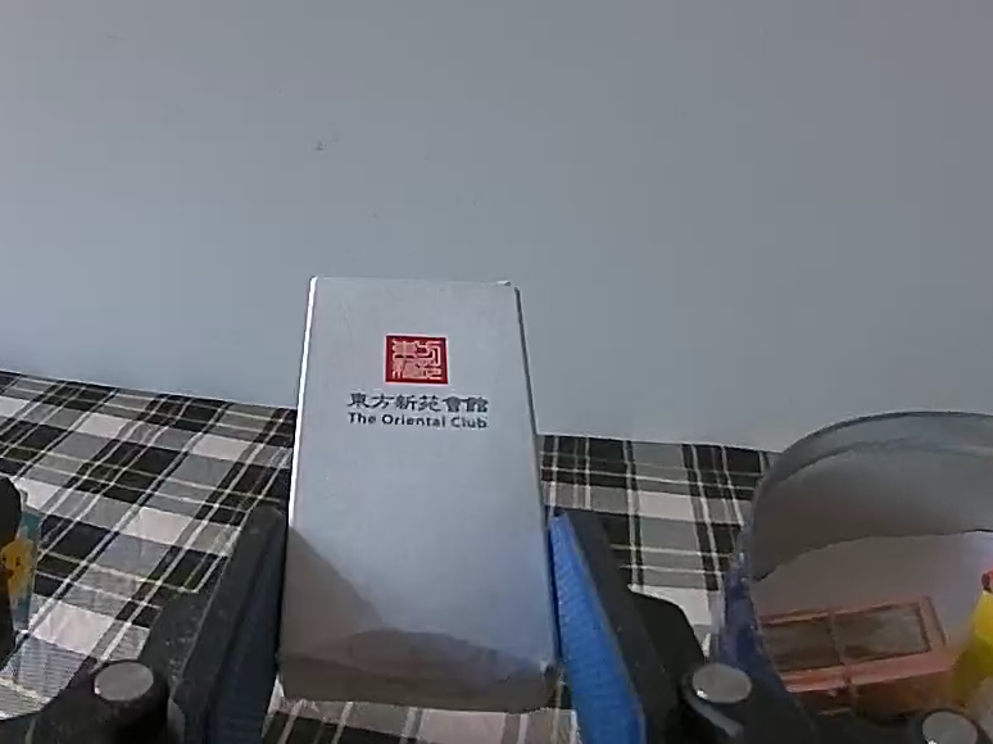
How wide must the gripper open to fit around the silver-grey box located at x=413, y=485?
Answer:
Around 3.9 centimetres
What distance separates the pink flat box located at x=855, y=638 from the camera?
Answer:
Around 18.5 centimetres
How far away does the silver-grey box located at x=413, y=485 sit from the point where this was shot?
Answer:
Around 11.9 centimetres
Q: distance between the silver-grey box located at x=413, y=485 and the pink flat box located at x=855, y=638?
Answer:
Around 15.4 centimetres
